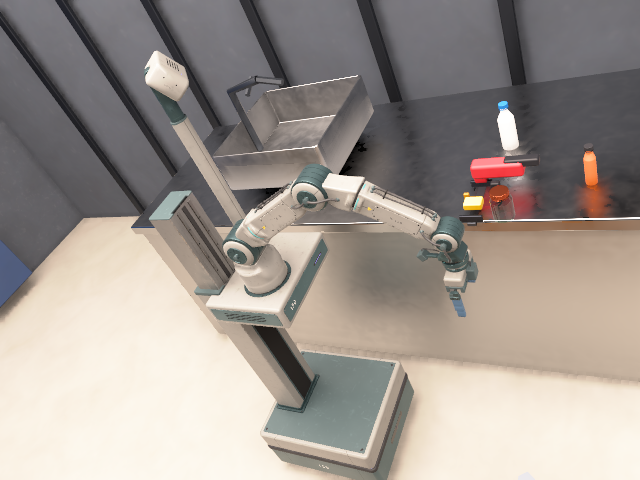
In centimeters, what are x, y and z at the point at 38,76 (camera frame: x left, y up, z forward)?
(188.8, 109.7, 374.5)

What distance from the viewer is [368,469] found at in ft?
6.766

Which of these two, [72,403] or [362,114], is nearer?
[362,114]

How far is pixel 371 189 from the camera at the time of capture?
135.5 cm

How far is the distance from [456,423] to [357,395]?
16.51 inches

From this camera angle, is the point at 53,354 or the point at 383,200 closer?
the point at 383,200

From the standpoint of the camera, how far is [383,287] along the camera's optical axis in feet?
7.463

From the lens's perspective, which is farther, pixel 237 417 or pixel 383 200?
pixel 237 417

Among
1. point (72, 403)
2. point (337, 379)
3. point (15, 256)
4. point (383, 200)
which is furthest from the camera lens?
point (15, 256)

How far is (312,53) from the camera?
2862 millimetres

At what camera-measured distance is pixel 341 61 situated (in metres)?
2.830

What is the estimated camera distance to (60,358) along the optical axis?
3.563 meters

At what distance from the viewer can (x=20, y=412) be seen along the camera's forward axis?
3.315 metres

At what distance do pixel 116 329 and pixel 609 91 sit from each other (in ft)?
9.919

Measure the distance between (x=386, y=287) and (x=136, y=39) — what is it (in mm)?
2144

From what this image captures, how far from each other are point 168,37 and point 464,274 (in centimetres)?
239.5

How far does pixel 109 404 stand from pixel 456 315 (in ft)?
6.568

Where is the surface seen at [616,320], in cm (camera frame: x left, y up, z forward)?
(-101.3, -27.5, 190.8)

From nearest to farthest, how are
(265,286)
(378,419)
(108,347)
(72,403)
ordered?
(265,286), (378,419), (72,403), (108,347)

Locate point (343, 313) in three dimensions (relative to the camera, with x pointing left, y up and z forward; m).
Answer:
(-0.106, -0.332, 2.525)

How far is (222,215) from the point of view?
242.5cm

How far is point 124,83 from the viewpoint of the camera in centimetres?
355.0

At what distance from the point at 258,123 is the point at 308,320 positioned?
37.84 inches
